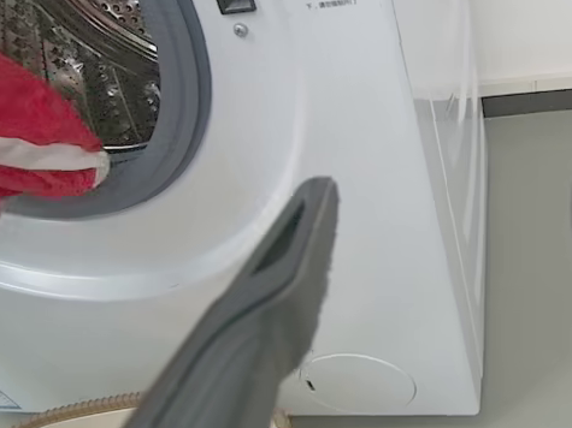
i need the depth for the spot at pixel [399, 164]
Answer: 15.6 inches
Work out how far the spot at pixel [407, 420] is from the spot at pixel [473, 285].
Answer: 6.6 inches
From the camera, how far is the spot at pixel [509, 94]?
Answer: 38.3 inches
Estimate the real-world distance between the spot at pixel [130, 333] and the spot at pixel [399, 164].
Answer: 13.4 inches
